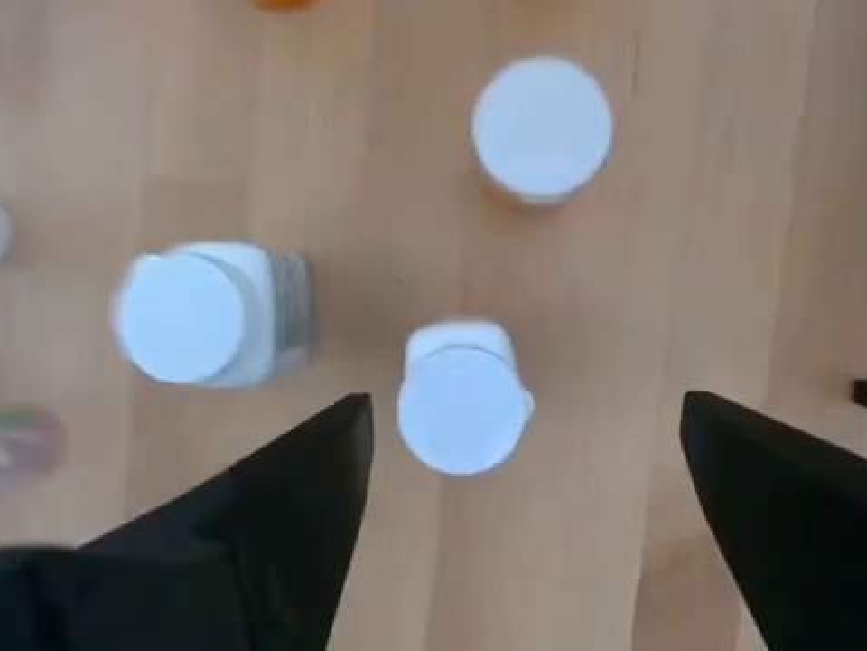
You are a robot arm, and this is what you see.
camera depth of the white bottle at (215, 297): 17 cm
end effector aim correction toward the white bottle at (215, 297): 9 cm left, then 0 cm up
